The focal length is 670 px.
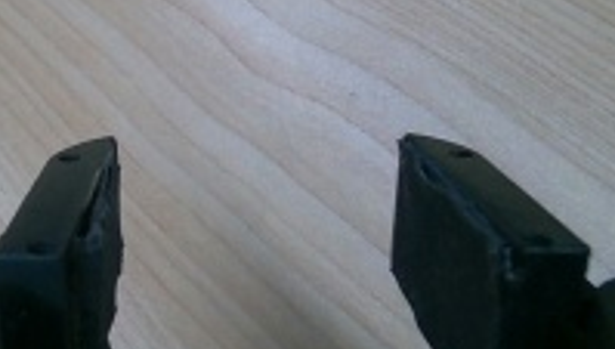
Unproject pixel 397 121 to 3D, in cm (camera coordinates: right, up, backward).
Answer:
(2.0, 1.2, -15.9)

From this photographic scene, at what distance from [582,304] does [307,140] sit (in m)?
0.090

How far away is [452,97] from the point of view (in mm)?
162

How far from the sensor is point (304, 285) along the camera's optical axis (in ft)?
0.474

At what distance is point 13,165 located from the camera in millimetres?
155

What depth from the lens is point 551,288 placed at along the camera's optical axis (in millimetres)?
74

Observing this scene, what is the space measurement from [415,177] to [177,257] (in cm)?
7.0

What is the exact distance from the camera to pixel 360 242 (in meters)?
0.148

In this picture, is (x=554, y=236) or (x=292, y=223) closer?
(x=554, y=236)

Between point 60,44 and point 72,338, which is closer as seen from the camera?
point 72,338

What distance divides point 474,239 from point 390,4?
10.6 cm

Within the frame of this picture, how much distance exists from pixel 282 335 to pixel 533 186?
0.062 m

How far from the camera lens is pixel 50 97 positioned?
162mm

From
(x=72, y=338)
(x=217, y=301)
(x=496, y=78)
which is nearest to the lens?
(x=72, y=338)

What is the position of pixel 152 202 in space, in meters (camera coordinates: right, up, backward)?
(-0.036, -0.006, -0.152)

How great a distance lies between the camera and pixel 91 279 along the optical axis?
0.244 ft

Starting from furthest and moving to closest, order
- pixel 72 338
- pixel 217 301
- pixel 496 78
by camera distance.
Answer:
pixel 496 78, pixel 217 301, pixel 72 338

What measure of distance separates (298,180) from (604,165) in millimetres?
65

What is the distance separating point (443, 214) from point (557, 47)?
9.7cm

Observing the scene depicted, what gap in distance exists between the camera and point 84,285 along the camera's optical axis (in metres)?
0.073

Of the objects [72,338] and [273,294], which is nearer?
[72,338]

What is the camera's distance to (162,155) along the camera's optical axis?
156 mm

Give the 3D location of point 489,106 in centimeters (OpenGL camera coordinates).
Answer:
(4.1, 1.6, -16.1)
